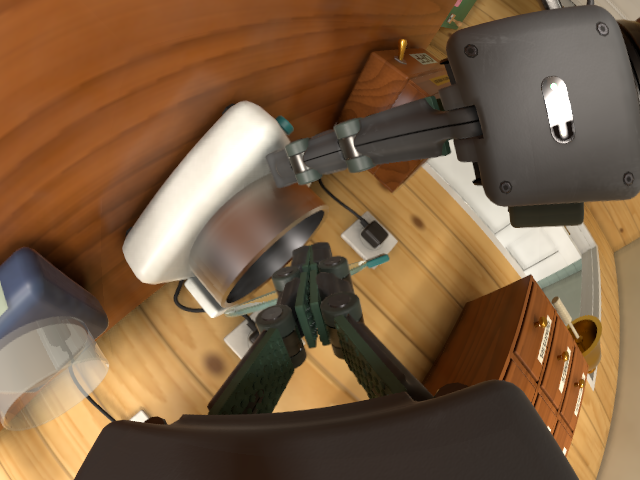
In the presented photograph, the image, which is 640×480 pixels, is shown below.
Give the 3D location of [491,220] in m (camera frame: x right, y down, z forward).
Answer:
(1.016, -0.116, 1.437)

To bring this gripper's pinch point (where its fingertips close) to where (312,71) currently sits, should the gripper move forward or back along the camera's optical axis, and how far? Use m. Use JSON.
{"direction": "forward", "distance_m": 0.064}

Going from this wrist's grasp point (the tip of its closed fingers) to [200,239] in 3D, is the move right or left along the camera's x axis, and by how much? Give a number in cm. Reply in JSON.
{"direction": "left", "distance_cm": 8.8}

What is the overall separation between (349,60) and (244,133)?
0.170m

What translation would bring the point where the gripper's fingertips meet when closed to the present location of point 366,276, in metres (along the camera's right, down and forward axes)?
(0.083, 0.042, 0.300)

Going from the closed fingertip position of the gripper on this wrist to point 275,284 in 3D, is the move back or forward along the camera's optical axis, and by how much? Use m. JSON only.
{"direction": "back", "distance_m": 0.026}

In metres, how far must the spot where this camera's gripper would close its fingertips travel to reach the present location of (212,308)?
0.127

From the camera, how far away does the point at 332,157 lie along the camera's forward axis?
0.465ft

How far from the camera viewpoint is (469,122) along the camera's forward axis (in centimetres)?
7.3

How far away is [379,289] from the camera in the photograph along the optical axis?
466 millimetres

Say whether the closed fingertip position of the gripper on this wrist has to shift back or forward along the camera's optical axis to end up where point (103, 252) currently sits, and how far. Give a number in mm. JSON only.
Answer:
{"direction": "forward", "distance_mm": 22}

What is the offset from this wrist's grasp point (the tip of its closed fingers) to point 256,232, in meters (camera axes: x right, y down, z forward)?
(-0.041, -0.025, 0.023)

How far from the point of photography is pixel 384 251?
493 mm

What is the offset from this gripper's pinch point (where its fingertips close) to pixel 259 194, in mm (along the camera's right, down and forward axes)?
(-42, -54, 33)

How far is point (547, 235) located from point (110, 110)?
178.4 centimetres

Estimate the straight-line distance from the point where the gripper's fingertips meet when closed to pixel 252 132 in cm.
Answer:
10.2

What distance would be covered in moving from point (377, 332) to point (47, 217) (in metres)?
0.442

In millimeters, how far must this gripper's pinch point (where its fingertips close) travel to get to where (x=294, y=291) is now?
44

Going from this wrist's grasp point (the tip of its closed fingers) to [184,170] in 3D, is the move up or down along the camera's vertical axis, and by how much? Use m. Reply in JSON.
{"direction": "up", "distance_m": 0.070}

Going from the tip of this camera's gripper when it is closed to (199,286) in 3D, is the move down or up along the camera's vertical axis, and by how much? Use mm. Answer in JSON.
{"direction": "down", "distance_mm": 24}
